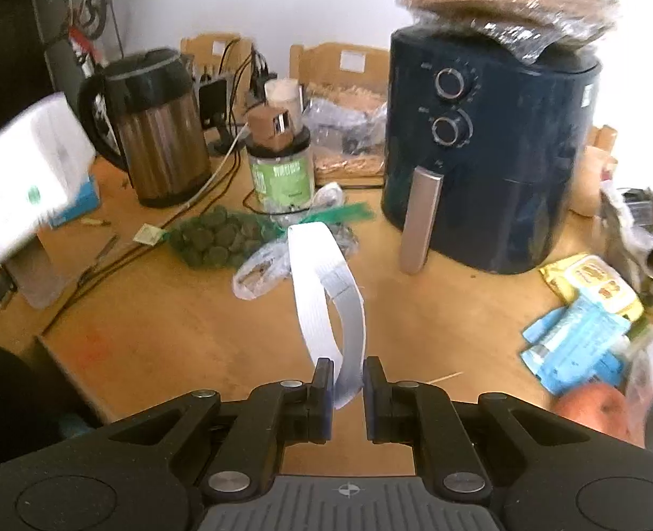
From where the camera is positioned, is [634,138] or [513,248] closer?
[513,248]

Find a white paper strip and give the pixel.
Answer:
[327,295]

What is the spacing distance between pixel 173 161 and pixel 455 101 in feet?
1.561

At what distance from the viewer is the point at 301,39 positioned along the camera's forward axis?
991 millimetres

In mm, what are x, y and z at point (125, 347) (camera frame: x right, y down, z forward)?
(-257, 103, 459)

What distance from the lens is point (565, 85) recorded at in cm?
31.6

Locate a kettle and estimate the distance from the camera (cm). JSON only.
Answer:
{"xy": [156, 140], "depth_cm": 60.5}

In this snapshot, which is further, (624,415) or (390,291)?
(390,291)

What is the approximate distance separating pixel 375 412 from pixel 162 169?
656 mm

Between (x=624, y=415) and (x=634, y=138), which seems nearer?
(x=624, y=415)

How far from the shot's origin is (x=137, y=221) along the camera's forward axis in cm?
65.7

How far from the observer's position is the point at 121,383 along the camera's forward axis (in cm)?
41.9

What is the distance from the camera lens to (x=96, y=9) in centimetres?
150.0

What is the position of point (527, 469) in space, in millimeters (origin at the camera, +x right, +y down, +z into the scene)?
(33, 34, 54)

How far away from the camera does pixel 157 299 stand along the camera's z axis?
514 mm

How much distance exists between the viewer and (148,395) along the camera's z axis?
0.409m

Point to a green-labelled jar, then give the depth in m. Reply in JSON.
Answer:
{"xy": [280, 172], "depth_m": 0.571}

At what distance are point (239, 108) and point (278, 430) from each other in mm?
944

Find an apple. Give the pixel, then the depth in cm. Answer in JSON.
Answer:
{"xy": [593, 407], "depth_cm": 29.2}

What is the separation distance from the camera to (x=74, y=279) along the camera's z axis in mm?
553

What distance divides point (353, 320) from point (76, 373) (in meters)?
0.455
